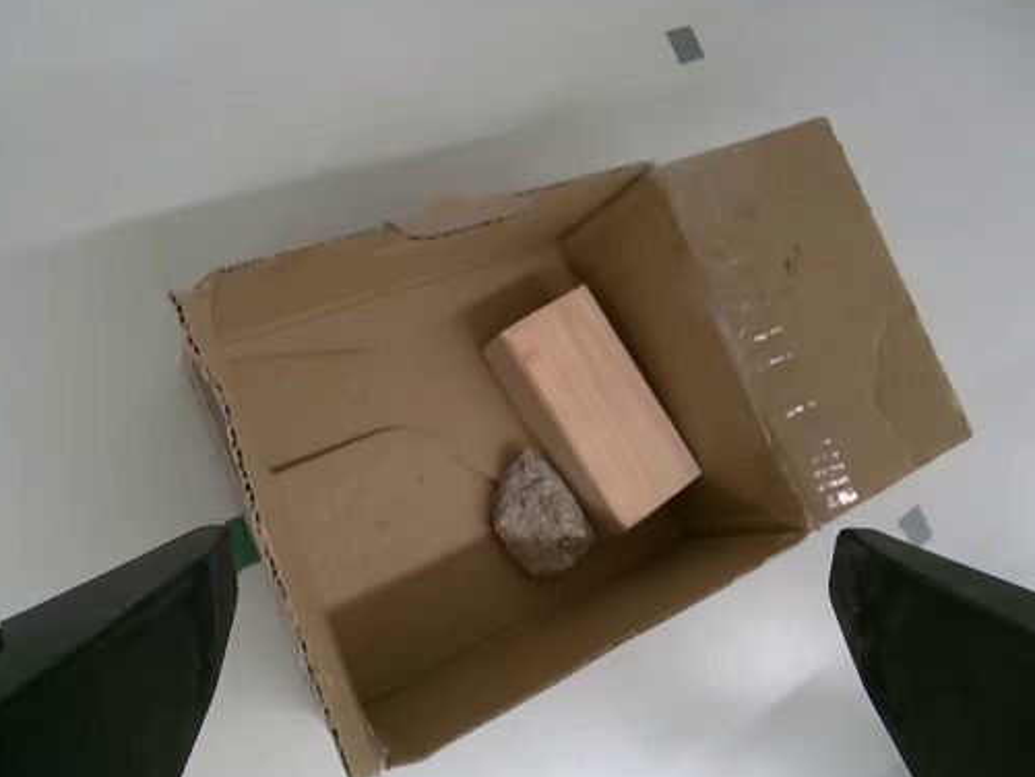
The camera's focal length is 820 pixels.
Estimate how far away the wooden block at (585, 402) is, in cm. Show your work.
Actual span ≈ 12.4 cm
Opposite edges: (531, 316), (654, 512)
Span in the image = √((654 - 531)² + (512 - 316)²) = 231 px
Depth = focal length · actual span / span in the image = 820 · 12.4 / 231 = 44.0 cm
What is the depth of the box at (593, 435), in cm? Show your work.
Actual span ≈ 20.3 cm
Opposite edges: (500, 197), (664, 617)
Span in the image = √((664 - 500)² + (617 - 197)²) = 451 px
Depth = focal length · actual span / span in the image = 820 · 20.3 / 451 = 36.9 cm
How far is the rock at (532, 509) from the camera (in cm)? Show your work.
Actual span ≈ 6.1 cm
Opposite edges: (504, 474), (574, 563)
Span in the image = √((574 - 504)² + (563 - 474)²) = 113 px
Depth = focal length · actual span / span in the image = 820 · 6.1 / 113 = 44.3 cm
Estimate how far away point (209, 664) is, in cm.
9.7
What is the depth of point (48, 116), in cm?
40.9
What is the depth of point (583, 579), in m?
0.460
